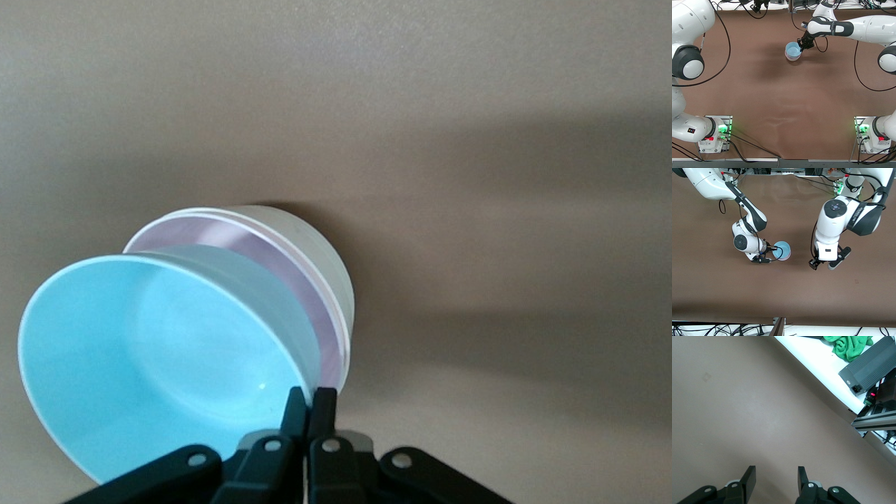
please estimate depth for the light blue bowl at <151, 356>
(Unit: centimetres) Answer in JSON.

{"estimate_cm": 19.7}

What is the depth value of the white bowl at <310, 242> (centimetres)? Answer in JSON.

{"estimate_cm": 20.3}

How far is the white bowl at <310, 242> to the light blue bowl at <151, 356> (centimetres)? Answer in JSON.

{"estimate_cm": 8.9}

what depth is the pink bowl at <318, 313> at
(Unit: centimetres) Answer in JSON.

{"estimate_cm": 18.1}

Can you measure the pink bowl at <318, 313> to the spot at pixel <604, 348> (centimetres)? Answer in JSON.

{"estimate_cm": 13.3}

